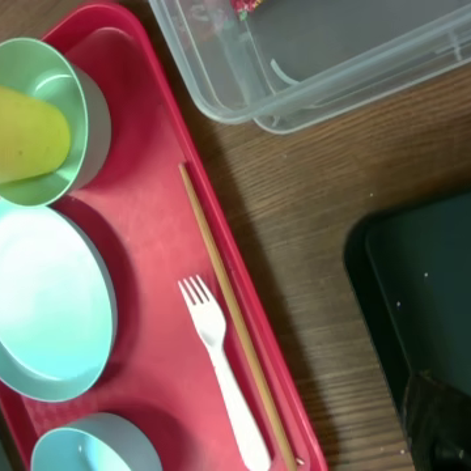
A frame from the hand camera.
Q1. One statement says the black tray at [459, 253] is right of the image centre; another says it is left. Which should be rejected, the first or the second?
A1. the second

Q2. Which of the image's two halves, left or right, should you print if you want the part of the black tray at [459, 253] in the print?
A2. right

